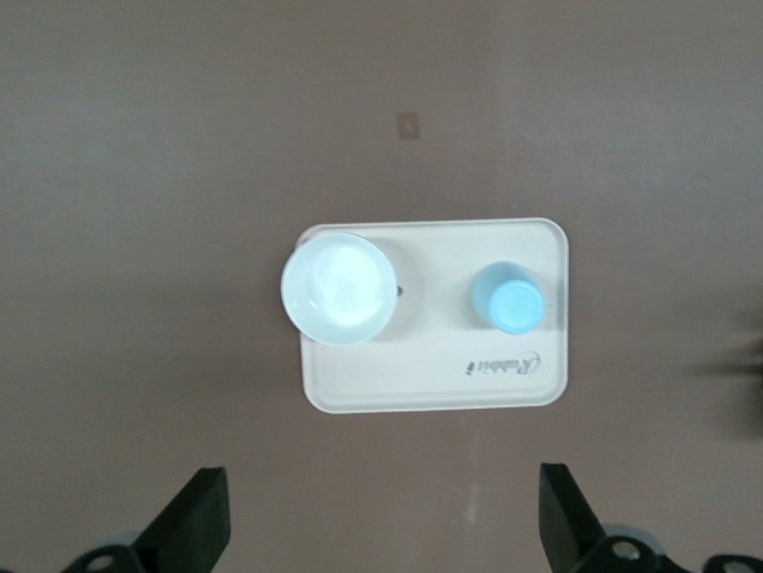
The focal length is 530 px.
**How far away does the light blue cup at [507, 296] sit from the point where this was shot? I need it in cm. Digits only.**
51.4

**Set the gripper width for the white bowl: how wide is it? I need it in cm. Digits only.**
12.1

